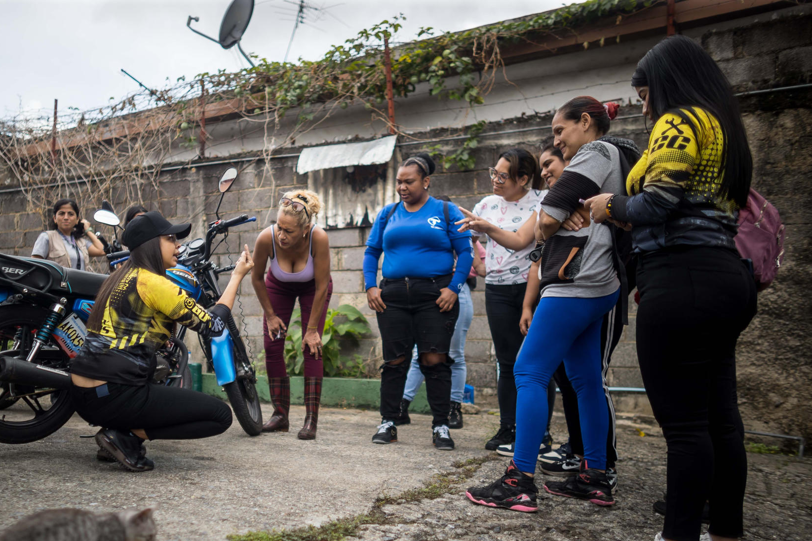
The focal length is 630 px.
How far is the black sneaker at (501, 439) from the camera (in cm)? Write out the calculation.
Edges: (514, 424), (491, 450)
Actual size parallel to the image plane ≈ 20.8 cm
Size in pixels = √((514 − 491)² + (450 − 424)²) = 35 px
Depth = focal length × actual size ÷ size in pixels = 630 × 20.8 ÷ 35 = 374.4 cm
